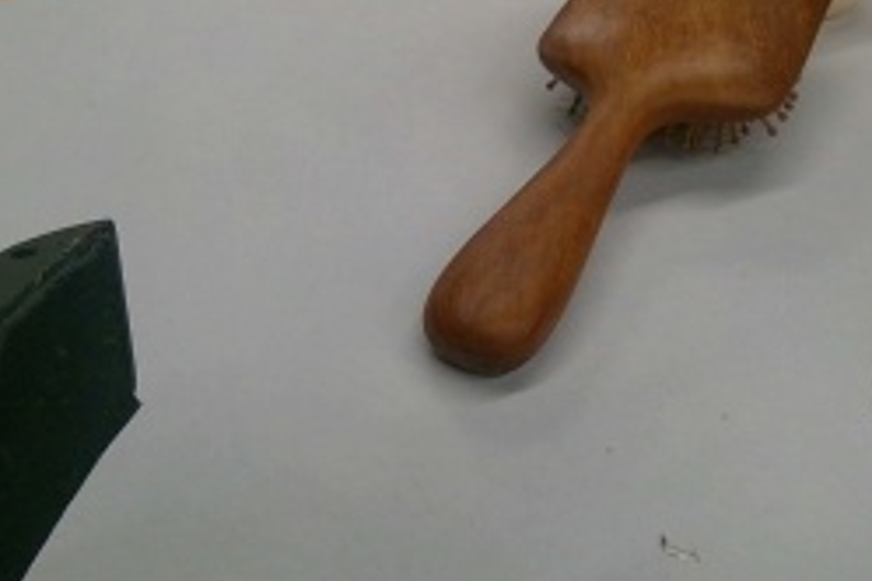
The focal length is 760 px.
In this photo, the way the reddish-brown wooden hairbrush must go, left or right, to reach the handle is left.
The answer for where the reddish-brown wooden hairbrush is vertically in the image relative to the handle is up.
